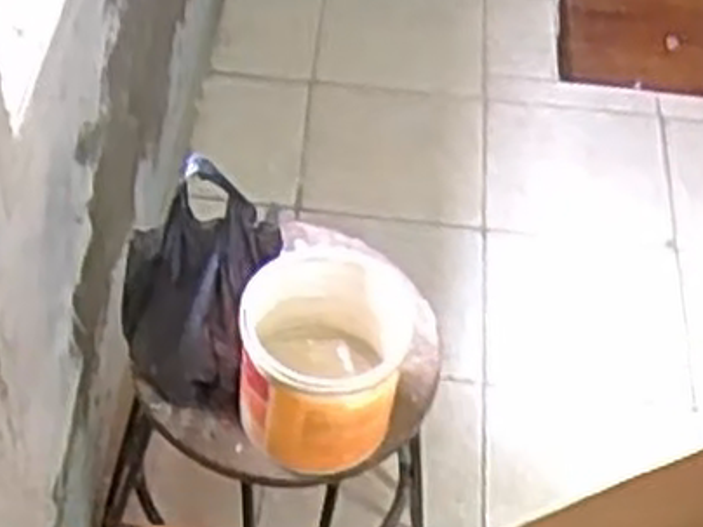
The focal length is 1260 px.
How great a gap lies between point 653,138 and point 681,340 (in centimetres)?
41.9

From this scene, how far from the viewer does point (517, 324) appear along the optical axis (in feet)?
6.50

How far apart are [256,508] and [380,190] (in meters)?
0.68

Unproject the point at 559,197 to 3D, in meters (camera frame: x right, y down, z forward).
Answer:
(0.342, -0.109, 2.152)

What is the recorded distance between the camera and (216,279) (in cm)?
121.9

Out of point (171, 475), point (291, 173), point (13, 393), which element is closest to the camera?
point (13, 393)

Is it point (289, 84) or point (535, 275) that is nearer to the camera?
point (535, 275)

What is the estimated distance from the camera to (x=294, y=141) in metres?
2.17

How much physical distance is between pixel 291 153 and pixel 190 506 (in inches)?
29.34

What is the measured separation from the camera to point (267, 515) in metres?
1.62

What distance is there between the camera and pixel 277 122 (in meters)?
2.19

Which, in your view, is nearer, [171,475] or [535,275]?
[171,475]

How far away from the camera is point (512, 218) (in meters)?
2.11

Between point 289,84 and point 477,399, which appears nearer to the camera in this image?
point 477,399

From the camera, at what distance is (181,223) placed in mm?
1184

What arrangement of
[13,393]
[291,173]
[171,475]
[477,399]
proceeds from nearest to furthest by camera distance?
[13,393]
[171,475]
[477,399]
[291,173]

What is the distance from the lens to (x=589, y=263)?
6.796 ft

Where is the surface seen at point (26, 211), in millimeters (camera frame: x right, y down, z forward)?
(-289, -47, 1102)

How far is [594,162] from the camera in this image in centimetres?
219.2

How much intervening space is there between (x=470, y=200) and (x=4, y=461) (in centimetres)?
116.7

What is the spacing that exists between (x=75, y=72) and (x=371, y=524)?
2.279ft

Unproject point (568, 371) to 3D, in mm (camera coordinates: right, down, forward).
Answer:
(319, 161, 1926)

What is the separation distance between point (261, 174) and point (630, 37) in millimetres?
800
